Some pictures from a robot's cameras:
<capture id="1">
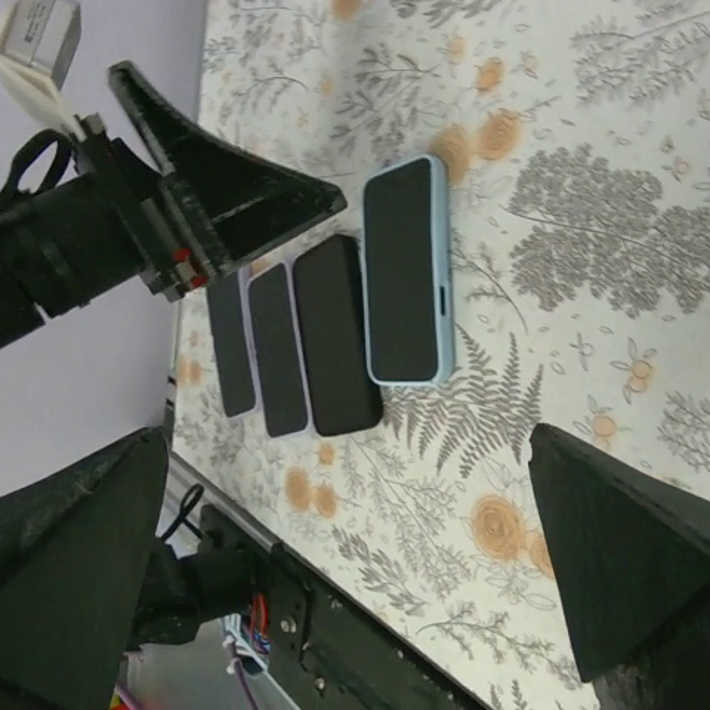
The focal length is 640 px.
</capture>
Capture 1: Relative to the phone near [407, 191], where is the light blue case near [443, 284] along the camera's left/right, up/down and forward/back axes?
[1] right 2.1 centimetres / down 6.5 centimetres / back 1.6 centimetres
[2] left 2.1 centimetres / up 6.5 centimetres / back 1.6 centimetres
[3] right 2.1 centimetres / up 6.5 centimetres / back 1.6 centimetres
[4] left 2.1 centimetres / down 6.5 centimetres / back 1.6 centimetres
[1] right 2.1 centimetres / down 6.5 centimetres / back 1.6 centimetres
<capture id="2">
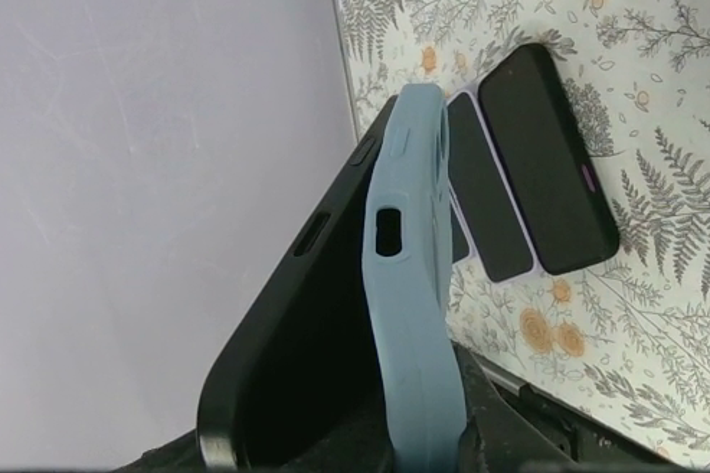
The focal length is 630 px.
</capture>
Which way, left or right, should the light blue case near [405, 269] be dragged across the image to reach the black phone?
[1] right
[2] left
[1] right
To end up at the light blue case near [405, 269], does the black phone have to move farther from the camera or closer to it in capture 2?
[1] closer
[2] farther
[1] closer
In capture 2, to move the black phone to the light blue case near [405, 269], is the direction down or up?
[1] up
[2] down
[2] down
